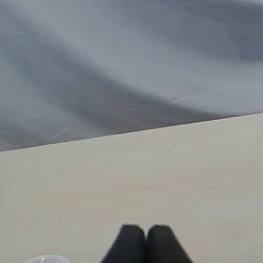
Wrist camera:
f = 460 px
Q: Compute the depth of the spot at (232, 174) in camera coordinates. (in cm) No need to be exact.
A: As far as I can tell, the spot at (232, 174) is 55 cm from the camera.
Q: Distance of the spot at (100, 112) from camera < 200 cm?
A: Yes
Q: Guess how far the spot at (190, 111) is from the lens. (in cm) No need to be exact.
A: The estimated depth of the spot at (190, 111) from the camera is 105 cm.
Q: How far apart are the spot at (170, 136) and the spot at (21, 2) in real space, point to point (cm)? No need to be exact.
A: Going straight from the spot at (170, 136) to the spot at (21, 2) covers 43 cm.
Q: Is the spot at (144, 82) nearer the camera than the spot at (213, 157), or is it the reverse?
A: When the spot at (144, 82) and the spot at (213, 157) are compared by distance to the camera, the closer is the spot at (213, 157).
